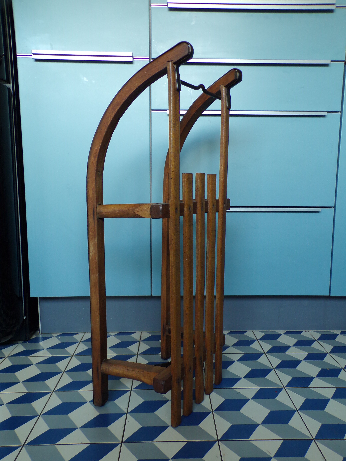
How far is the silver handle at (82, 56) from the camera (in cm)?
113.3
